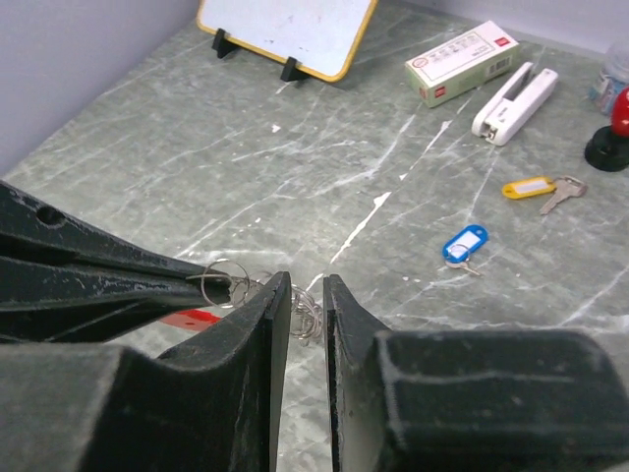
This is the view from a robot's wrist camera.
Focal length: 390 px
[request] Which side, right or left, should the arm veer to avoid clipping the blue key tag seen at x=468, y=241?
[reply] left
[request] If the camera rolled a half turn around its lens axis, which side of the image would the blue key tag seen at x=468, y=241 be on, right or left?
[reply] left
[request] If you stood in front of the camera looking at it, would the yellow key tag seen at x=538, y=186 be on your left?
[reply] yes
